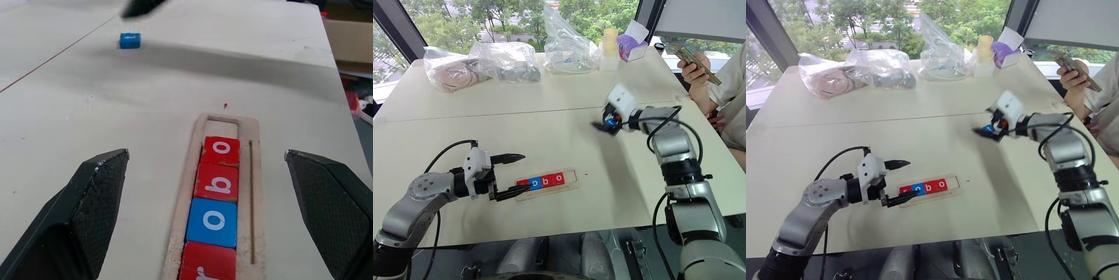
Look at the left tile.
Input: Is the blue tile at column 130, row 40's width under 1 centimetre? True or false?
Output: False
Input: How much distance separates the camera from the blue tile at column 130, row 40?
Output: It's about 34.2 centimetres away.
